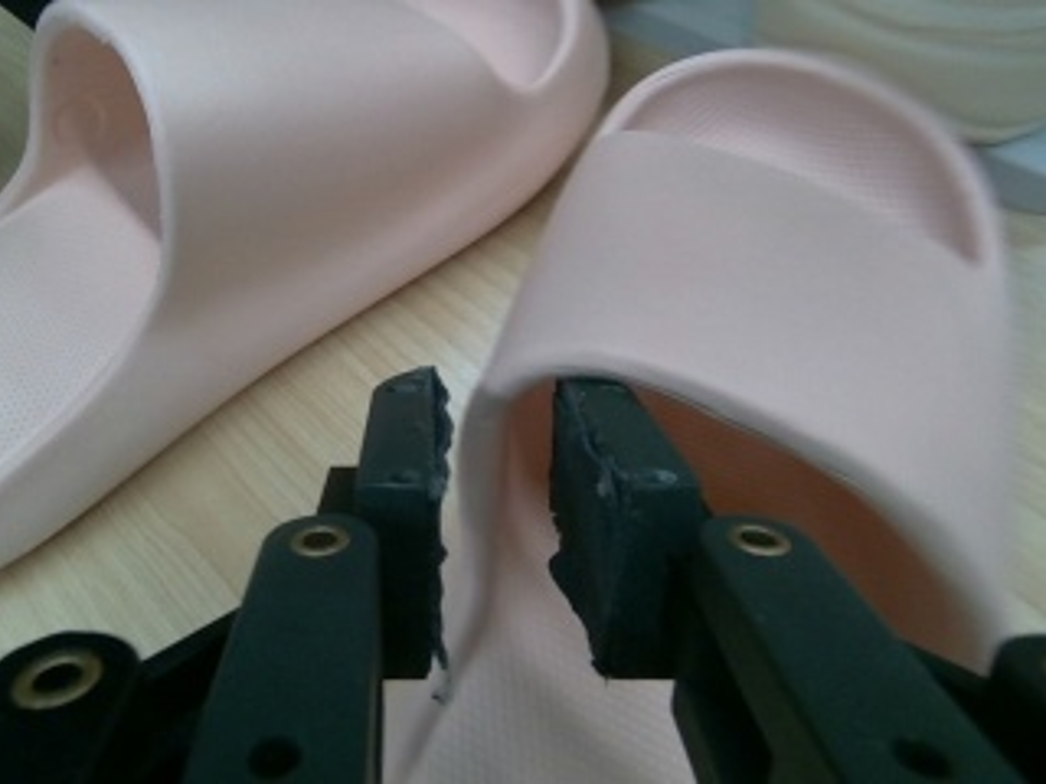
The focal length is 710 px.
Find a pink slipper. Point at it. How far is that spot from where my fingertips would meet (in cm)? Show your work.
Where the fingertips would meet: at (496, 432), depth ≈ 11.2 cm
Pink slipper: at (286, 145), depth ≈ 15.5 cm
Forward = object depth - fingertip depth = 15.5 - 11.2 = 4.3 cm
Right of the fingertips ≈ -4.2 cm
Down from the fingertips ≈ -6.0 cm
Distance = sqrt(forward^2 + right^2 + down^2) = sqrt(4.3^2 + (-4.2)^2 + (-6.0)^2) = 8.5 cm
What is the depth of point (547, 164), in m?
0.206
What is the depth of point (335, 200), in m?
0.173
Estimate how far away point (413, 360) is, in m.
0.196
